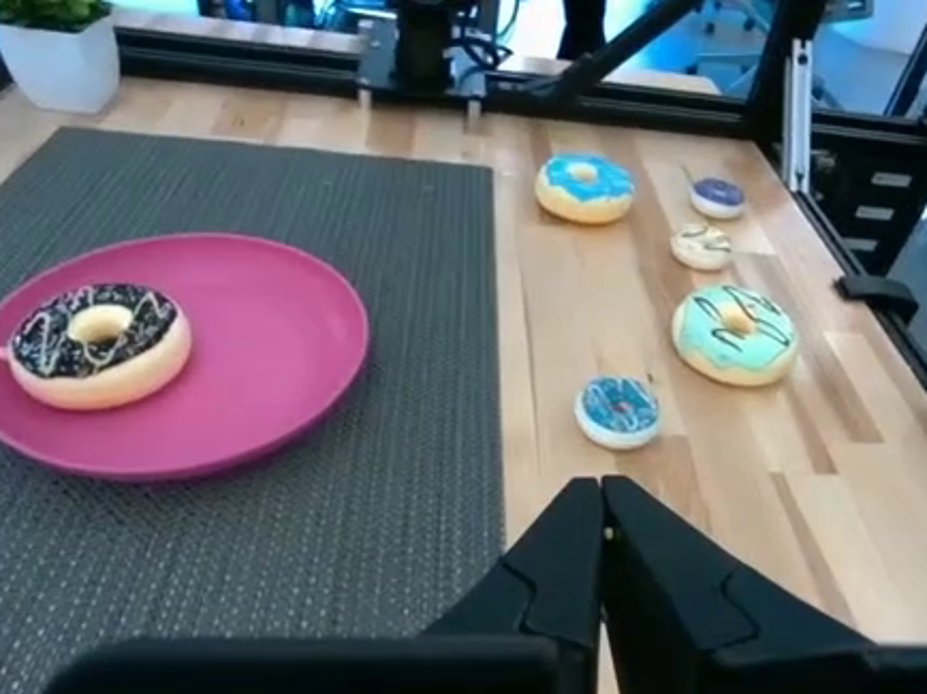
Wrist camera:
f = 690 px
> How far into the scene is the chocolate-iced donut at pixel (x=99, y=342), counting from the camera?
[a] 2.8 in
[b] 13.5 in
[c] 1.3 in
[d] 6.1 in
b
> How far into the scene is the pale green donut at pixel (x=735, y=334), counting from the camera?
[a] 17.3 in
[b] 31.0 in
a
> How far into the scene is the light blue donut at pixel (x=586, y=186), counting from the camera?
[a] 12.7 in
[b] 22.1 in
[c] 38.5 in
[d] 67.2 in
b
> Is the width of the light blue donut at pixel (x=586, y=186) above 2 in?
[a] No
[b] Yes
b
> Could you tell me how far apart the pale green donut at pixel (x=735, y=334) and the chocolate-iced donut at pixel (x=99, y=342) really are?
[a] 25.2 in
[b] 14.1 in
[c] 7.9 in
b
